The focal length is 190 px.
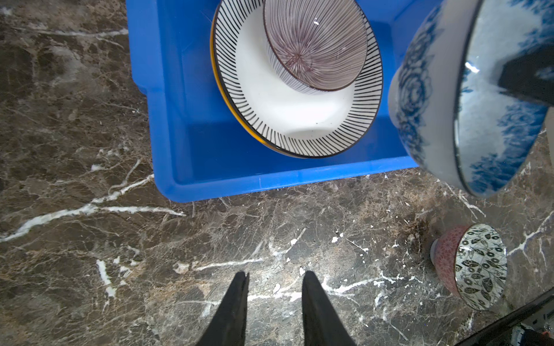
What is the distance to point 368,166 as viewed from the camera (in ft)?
0.601

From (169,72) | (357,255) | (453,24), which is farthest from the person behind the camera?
(357,255)

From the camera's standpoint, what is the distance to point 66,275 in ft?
0.630

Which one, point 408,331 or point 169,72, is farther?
point 408,331

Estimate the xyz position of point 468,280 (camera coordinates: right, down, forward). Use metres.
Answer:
(0.320, 0.166, 0.320)

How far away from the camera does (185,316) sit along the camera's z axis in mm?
220

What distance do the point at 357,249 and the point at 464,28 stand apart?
0.271 m

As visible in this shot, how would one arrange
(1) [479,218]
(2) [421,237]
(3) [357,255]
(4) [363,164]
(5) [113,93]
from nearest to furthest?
(4) [363,164], (5) [113,93], (3) [357,255], (2) [421,237], (1) [479,218]

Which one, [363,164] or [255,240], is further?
[255,240]

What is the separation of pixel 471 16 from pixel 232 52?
0.184 meters

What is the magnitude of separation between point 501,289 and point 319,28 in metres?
0.443

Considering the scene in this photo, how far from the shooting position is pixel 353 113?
24.6 cm

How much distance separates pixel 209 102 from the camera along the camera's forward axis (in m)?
0.236

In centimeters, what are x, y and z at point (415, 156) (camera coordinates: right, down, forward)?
(8.4, -0.9, 11.6)

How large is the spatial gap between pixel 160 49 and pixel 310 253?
10.33 inches

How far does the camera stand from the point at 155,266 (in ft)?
0.705

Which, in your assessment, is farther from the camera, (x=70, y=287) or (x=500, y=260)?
(x=500, y=260)

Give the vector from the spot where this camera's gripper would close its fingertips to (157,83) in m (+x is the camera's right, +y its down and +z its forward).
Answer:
(-0.082, -0.110, 0.043)

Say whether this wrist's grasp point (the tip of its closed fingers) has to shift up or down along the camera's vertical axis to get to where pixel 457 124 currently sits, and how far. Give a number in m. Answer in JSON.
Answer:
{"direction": "up", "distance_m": 0.070}

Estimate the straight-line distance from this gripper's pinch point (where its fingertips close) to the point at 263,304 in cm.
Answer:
18.5

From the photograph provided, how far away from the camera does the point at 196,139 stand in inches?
9.04

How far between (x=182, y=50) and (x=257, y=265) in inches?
10.28

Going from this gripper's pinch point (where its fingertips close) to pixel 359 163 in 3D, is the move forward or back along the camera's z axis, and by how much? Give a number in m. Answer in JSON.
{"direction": "forward", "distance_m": 0.087}

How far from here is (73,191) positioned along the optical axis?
0.648 ft

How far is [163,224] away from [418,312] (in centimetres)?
40.9

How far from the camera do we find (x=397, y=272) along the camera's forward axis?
0.311 m

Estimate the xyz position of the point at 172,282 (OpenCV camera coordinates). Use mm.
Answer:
(-115, 115, 219)
